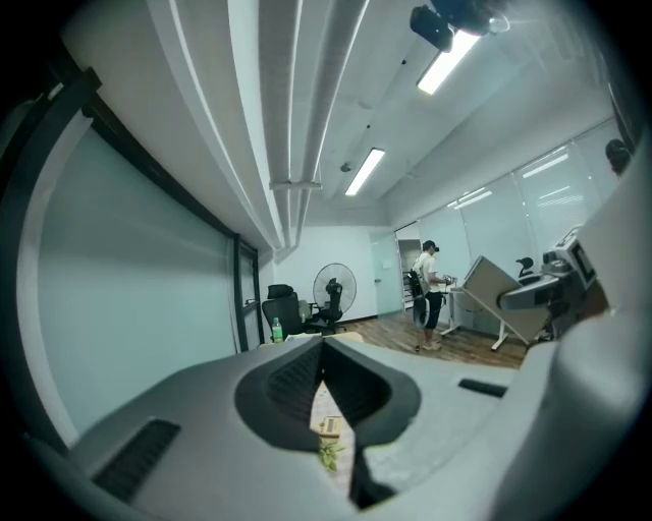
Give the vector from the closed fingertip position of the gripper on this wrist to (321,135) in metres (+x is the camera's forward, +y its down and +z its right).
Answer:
(0.598, -0.740, -0.038)

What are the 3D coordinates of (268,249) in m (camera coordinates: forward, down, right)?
(2.394, -0.171, -0.945)

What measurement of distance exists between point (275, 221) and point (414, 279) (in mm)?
2120

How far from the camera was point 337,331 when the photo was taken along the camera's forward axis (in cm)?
303.6

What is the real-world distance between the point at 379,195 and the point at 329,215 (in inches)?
62.96

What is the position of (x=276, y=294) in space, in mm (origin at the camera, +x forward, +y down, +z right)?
(1786, 416, -608)

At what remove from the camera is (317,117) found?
1.910 feet

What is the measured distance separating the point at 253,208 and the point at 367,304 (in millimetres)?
3258

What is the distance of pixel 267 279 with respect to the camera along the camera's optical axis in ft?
7.68

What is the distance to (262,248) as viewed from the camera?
2311 millimetres

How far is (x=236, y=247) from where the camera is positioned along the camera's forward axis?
146.6 cm

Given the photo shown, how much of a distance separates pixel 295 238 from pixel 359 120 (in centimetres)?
222.8

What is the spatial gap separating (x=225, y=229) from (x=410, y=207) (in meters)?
3.76

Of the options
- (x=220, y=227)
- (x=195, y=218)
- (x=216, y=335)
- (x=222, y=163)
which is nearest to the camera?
(x=222, y=163)

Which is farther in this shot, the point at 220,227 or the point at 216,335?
the point at 220,227

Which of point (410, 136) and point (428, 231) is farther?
point (428, 231)

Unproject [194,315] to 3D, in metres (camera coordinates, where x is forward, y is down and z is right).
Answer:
(0.769, 0.356, -0.846)

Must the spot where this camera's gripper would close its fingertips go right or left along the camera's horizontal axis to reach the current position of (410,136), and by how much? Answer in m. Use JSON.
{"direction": "right", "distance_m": 1.415}

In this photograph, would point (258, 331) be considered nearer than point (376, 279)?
Yes

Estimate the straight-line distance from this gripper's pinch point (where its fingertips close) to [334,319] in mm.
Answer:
2958

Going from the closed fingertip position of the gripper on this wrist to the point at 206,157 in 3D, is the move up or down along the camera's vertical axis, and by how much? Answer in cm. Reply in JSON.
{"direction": "up", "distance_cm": 49.4}

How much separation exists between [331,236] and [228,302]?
2.80 meters

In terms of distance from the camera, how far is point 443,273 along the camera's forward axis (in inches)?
104.49

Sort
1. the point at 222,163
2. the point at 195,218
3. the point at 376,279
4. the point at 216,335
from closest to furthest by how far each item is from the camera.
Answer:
1. the point at 222,163
2. the point at 195,218
3. the point at 216,335
4. the point at 376,279

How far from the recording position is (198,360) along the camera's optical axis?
2.284 feet

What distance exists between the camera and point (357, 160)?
2602mm

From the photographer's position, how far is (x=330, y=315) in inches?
111.24
